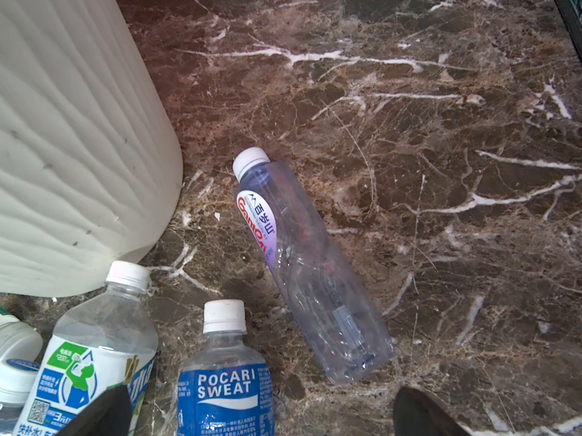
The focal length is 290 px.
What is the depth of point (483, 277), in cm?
23.6
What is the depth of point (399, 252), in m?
0.249
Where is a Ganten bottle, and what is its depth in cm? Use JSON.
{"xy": [296, 263], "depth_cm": 20.4}
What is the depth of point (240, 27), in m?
0.351
